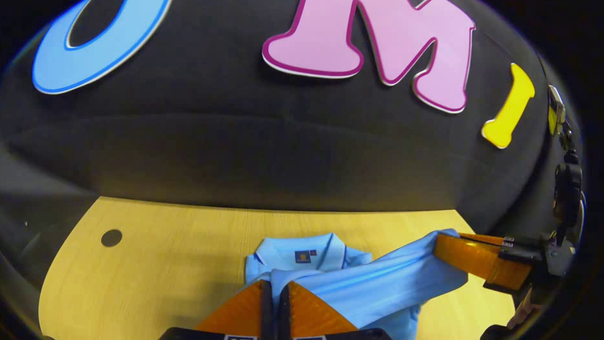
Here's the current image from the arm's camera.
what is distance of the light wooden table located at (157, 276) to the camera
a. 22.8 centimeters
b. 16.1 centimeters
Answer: a.
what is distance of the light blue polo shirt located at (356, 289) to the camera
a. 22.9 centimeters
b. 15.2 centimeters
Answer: b.
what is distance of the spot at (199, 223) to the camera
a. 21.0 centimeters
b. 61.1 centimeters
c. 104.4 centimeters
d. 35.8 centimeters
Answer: d.
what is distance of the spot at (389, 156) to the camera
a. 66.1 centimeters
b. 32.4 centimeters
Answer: b.
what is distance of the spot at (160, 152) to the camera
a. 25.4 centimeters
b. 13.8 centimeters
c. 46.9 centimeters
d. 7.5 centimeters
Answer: a.
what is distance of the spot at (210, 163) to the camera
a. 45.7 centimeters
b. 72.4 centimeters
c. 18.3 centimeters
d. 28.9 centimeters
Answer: d.
